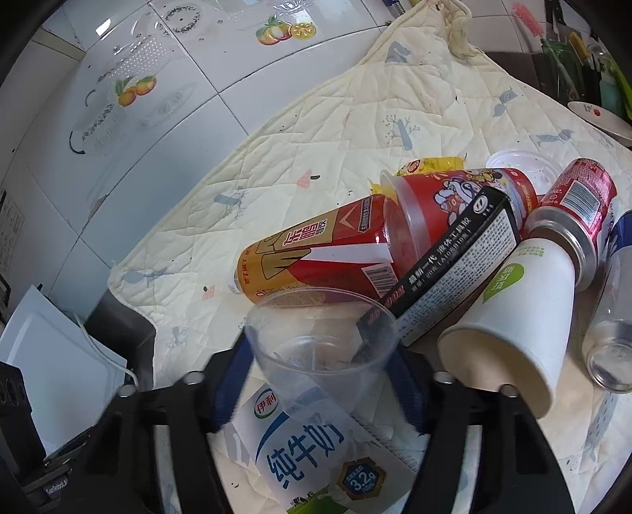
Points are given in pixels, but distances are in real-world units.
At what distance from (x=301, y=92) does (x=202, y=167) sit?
19.3 cm

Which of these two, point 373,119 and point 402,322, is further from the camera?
point 373,119

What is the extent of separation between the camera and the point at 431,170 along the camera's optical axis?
18.7 centimetres

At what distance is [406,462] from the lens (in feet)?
0.247

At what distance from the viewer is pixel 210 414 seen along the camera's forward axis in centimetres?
6.1

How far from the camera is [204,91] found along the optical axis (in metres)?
0.253

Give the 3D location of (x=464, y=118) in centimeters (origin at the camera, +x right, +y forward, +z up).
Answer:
(22.4, 26.0, 22.6)

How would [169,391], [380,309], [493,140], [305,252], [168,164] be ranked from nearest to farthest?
[169,391] < [380,309] < [305,252] < [493,140] < [168,164]

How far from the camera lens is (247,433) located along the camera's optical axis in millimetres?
118

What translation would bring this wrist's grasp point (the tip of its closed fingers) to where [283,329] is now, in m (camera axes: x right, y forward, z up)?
(-0.018, 0.002, 0.003)

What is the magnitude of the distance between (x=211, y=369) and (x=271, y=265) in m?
0.113

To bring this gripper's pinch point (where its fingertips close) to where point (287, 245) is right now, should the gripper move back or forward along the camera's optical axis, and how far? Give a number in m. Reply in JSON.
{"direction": "forward", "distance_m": 0.053}

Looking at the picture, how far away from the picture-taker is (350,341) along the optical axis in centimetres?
13.0

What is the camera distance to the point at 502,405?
2.03 inches

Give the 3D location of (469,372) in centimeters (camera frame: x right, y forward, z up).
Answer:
(9.3, 11.6, -6.2)

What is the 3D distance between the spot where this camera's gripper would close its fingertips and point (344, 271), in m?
0.046

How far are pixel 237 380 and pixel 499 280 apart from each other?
4.93 inches

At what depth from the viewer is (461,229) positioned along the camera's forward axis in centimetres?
10.5

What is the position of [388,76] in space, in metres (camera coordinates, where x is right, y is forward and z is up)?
(0.107, 0.261, 0.283)

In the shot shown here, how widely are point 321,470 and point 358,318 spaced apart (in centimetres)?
8.4

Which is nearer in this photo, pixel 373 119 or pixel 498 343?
pixel 498 343

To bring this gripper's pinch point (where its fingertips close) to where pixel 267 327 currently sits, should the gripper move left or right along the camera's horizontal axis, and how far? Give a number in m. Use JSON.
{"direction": "left", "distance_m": 0.027}

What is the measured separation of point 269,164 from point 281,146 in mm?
30

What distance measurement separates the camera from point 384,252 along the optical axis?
13.8 cm

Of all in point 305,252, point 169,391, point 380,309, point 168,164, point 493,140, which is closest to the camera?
point 169,391

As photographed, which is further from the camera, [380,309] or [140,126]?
[140,126]

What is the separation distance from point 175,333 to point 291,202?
0.833 feet
